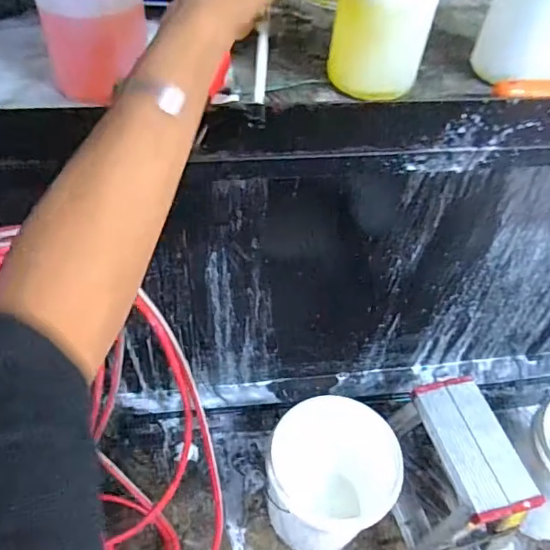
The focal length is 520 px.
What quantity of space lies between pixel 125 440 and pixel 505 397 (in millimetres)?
1165

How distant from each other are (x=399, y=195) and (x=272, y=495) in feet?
2.773

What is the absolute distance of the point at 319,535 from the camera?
1.291 metres

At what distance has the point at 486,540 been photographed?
52.28 inches

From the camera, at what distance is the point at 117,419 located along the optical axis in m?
1.389

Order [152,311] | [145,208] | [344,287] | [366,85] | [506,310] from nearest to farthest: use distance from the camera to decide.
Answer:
[145,208], [366,85], [152,311], [344,287], [506,310]

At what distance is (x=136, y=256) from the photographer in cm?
30.3

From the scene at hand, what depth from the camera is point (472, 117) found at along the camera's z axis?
18.80 inches

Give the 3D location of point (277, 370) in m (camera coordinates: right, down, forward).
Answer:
(0.004, 0.286, 1.485)

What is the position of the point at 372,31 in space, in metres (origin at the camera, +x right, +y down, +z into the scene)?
(0.087, -0.213, 0.493)

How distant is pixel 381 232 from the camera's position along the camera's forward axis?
1234 mm

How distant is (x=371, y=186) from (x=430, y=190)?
13.1 cm

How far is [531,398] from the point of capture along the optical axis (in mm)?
1620

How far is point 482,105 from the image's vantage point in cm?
46.9

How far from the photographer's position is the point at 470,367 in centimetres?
165.3

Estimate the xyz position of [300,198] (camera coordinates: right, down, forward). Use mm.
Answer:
(52, -152, 1111)

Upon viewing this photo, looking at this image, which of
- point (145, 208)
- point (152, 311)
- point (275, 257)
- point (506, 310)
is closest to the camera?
point (145, 208)

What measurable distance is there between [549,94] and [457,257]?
33.65 inches

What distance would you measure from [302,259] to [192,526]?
756 millimetres

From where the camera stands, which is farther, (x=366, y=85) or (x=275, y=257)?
(x=275, y=257)

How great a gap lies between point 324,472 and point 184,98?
3.964 feet

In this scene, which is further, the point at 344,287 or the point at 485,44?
the point at 344,287

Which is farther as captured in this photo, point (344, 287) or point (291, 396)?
point (291, 396)
